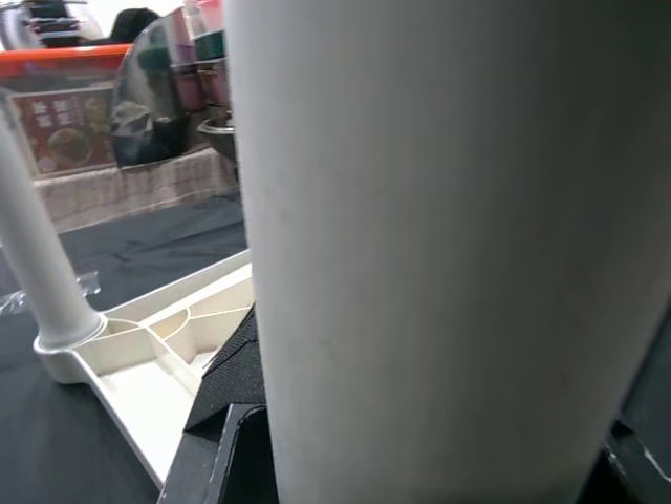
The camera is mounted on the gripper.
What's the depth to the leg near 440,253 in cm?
4.3 cm
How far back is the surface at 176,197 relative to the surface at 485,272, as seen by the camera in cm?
108.6 cm
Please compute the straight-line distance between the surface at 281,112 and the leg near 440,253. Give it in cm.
2.2 cm
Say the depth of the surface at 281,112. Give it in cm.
4.4 cm
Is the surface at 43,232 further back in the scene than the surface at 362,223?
yes
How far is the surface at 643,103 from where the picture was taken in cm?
3.7 cm
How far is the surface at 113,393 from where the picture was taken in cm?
29.3 cm
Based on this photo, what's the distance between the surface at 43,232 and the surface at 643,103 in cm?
36.1 cm
